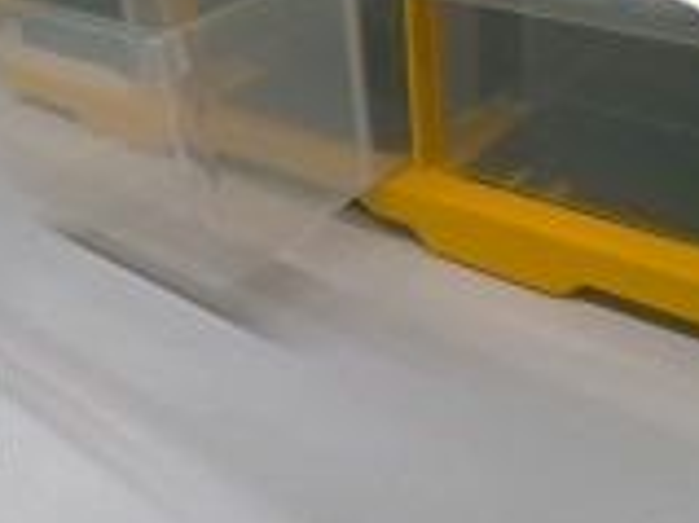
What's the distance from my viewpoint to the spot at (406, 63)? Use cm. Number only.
30.8
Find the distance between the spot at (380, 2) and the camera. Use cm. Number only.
28.8
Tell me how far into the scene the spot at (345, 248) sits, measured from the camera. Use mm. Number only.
336
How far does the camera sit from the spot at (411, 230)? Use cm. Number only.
34.1
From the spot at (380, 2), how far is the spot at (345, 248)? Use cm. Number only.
8.9
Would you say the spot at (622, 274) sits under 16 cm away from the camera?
No
